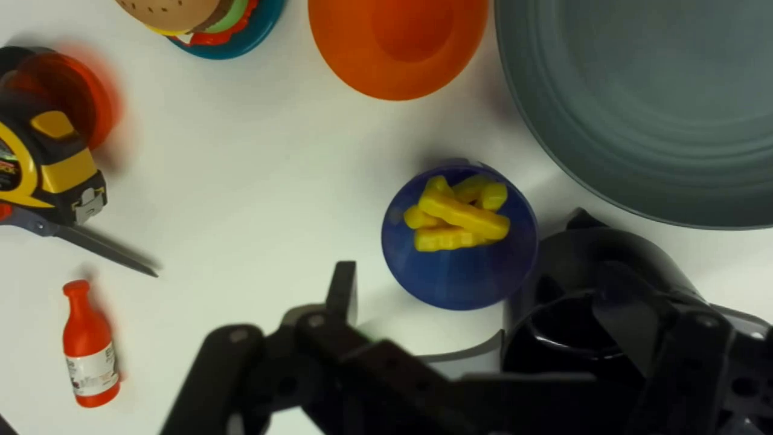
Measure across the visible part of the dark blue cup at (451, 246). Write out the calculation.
Real size ~ 8.3 cm
Edge pixels: (407, 291), (513, 185)
Size in pixels = sqrt((513 - 407)**2 + (291 - 185)**2) = 150 px
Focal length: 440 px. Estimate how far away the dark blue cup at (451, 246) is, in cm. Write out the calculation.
Distance from the camera = focal length * real size / size in pixels = 440 * 8.3 / 150 = 24.3 cm
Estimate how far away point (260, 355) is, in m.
0.107
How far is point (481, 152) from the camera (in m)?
0.283
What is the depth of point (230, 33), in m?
0.259
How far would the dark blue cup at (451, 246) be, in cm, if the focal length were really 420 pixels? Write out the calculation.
Distance from the camera = focal length * real size / size in pixels = 420 * 8.3 / 150 = 23.2 cm
